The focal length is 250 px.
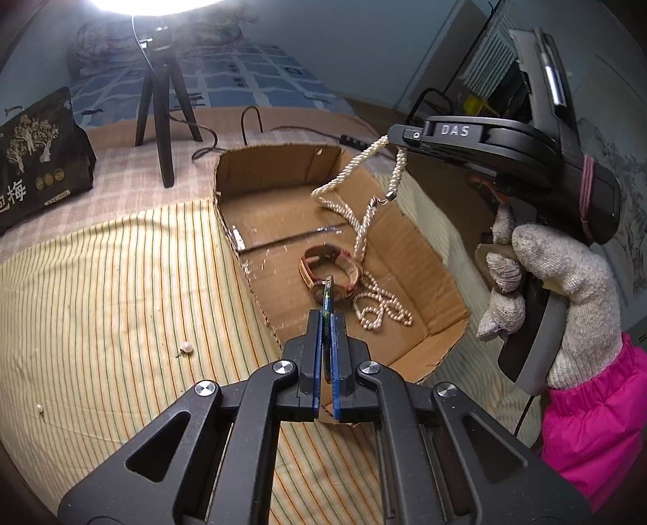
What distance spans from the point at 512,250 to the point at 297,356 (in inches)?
4.91

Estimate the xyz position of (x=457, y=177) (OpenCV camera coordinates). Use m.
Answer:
(0.882, -0.513, 1.422)

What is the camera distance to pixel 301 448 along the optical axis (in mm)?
157

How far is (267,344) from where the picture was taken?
0.199 metres

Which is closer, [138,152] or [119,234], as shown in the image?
[119,234]

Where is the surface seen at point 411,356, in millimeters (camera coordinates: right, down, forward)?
(83, 97, 216)

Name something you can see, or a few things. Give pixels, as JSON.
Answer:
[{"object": "twisted multi-strand pearl necklace", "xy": [361, 234]}]

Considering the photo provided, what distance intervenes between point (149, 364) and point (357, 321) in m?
0.193

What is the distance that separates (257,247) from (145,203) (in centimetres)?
15.2

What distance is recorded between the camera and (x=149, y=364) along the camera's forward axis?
0.500 ft

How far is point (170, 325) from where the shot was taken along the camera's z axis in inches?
7.00

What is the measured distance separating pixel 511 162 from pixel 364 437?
0.227 metres

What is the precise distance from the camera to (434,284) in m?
0.242

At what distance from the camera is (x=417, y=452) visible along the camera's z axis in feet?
0.140

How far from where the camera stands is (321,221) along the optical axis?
0.290m

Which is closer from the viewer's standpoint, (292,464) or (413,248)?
(292,464)

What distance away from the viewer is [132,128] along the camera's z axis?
11.60 inches

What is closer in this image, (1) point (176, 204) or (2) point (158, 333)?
(2) point (158, 333)
